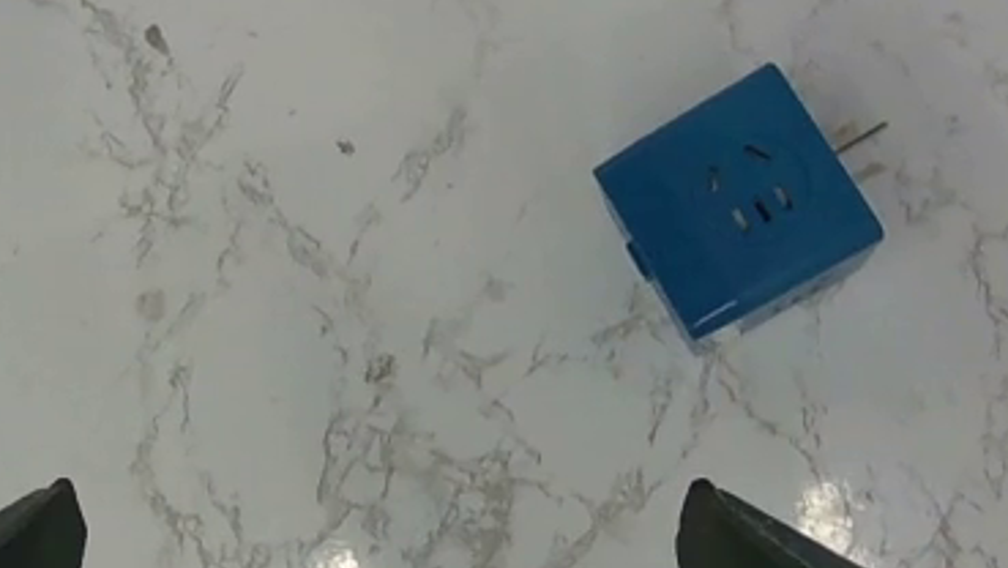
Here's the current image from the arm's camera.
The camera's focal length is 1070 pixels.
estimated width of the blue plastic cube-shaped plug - 6.0 cm
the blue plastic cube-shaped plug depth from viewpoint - 29.5 cm
